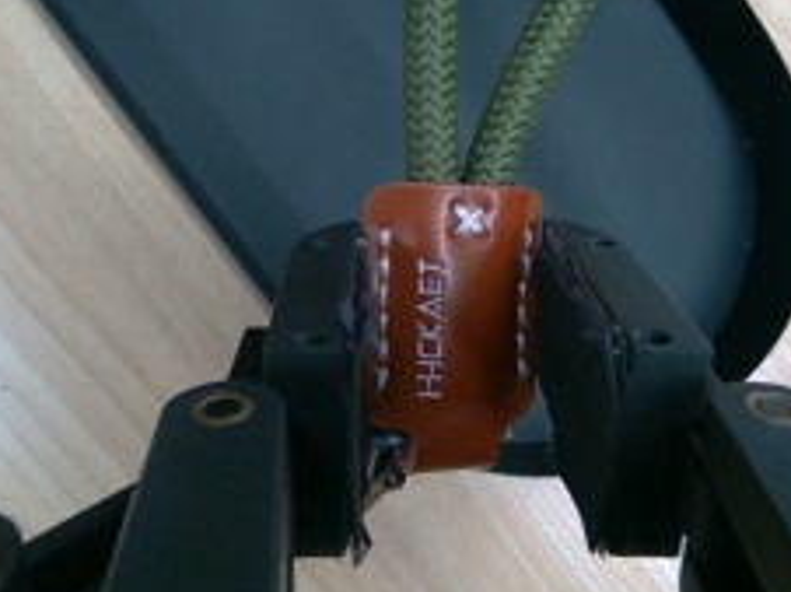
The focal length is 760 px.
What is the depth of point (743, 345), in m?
0.220
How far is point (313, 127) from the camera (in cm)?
23.0
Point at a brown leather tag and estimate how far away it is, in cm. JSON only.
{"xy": [446, 232], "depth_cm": 8.4}
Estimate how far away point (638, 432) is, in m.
0.072
